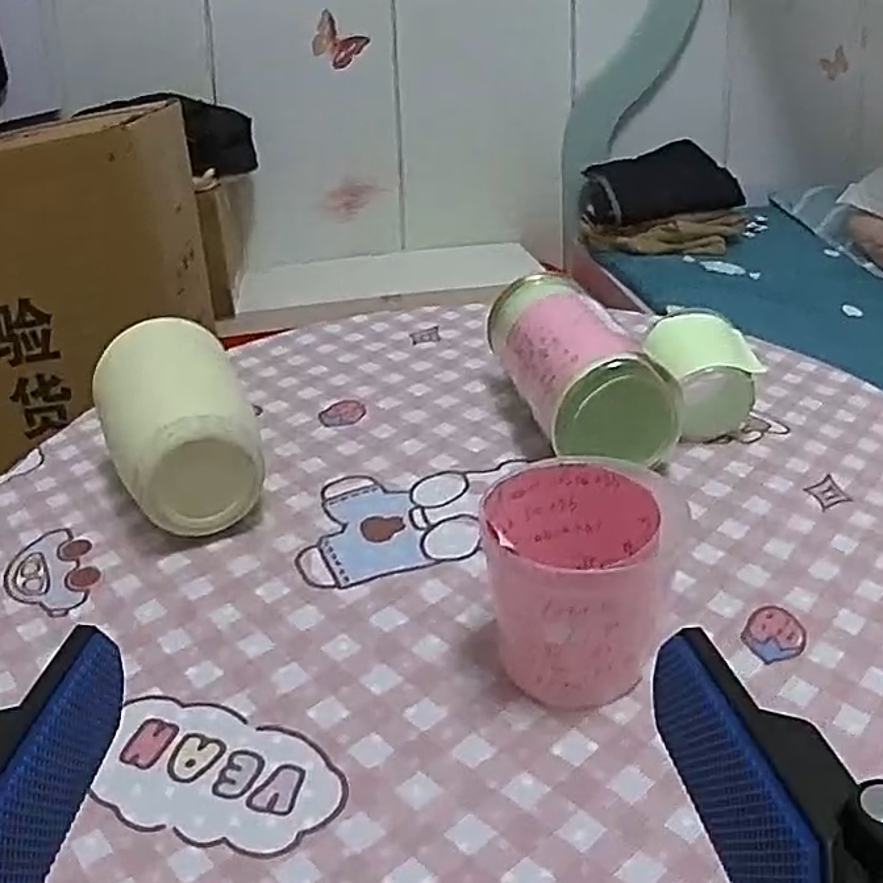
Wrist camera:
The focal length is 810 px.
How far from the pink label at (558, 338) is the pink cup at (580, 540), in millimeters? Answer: Approx. 137 mm
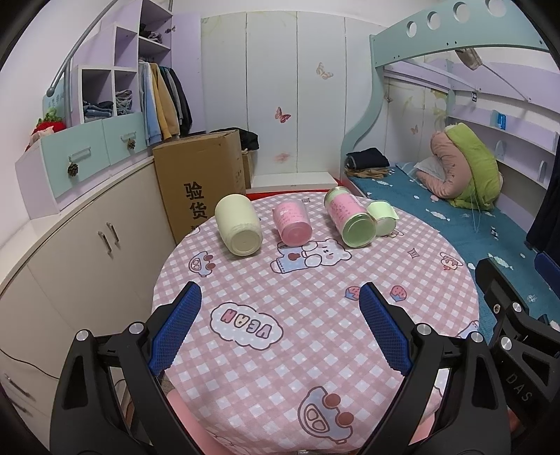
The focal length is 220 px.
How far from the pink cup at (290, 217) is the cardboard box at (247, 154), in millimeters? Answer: Approx. 1192 mm
